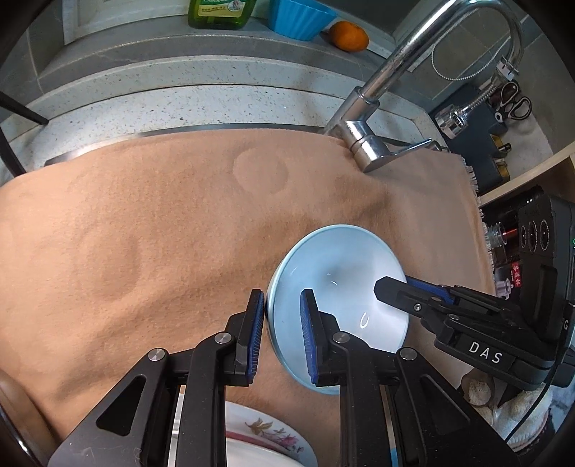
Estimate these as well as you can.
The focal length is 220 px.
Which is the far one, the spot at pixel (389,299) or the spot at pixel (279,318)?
the spot at pixel (389,299)

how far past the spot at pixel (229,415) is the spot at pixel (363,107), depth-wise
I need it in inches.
about 3.6 inches

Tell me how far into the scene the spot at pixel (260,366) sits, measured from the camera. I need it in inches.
about 5.9 inches

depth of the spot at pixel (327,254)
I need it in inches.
about 5.6 inches

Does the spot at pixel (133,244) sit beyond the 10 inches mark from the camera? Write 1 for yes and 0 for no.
0

